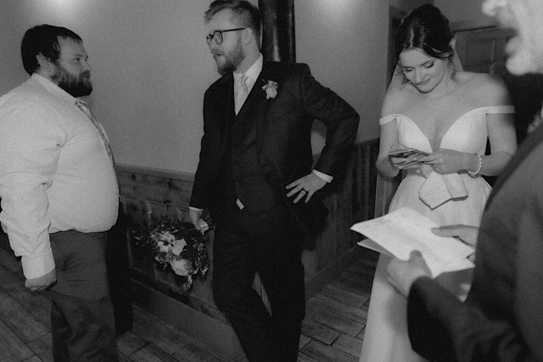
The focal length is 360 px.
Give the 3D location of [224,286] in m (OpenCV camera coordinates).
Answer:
(-0.24, 0.54, 1.86)

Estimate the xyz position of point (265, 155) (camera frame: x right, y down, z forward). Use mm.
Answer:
(-29, -121, 1735)

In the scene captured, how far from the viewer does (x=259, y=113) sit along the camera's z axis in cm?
175

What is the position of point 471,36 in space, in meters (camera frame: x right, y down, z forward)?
(2.85, -2.05, 5.18)

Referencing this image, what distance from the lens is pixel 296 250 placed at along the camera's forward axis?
6.33ft

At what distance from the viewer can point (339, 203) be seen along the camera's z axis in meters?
3.04

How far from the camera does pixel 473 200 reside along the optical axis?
160cm

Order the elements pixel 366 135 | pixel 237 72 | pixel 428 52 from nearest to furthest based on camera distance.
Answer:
pixel 428 52, pixel 237 72, pixel 366 135

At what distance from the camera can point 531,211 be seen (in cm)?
56

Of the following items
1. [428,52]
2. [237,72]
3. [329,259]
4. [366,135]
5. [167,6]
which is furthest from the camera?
[366,135]

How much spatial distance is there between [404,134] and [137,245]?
192 centimetres

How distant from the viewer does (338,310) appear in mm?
2643

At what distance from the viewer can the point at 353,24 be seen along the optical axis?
3348 mm

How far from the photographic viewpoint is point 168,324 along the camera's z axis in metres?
2.61

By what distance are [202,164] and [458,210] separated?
1.25 meters

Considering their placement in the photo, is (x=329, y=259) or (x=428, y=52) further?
(x=329, y=259)

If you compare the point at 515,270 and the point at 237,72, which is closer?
the point at 515,270

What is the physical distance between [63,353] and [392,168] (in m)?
1.90

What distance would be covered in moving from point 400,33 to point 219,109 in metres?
0.91

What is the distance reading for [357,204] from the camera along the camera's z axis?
10.9ft

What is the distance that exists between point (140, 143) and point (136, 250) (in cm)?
83

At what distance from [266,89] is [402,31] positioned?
64cm

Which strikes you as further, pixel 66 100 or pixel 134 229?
pixel 134 229
